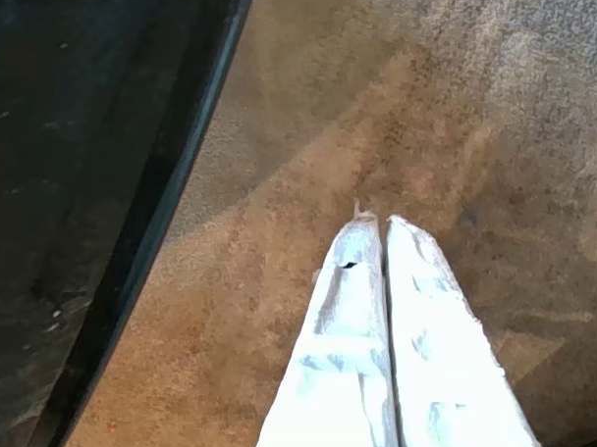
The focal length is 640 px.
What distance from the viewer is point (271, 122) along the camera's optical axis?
1.808ft

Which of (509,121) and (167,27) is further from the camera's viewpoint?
(509,121)

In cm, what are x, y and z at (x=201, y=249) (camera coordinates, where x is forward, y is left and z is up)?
(56.7, 8.5, -2.4)

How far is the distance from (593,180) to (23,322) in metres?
0.529

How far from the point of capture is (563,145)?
539 millimetres

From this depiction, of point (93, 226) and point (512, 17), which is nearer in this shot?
point (93, 226)

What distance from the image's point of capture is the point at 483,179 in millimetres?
546

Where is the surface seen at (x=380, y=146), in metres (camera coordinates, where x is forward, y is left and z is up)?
(0.548, -0.070, 0.065)

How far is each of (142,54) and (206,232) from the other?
46.7 centimetres

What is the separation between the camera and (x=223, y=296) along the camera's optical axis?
571 mm

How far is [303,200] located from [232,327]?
0.133m

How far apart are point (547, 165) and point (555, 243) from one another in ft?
0.226

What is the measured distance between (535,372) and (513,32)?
0.296 meters

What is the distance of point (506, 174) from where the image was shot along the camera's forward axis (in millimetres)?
545

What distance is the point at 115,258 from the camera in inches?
4.30

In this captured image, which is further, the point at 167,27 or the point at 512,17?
the point at 512,17

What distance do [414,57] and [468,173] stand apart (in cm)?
10.8

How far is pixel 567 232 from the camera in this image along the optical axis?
54.7cm

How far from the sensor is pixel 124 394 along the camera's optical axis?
58.7 centimetres

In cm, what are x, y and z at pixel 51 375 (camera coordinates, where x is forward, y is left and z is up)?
(11.0, 4.3, -2.7)

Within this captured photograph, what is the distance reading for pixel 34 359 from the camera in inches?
4.28
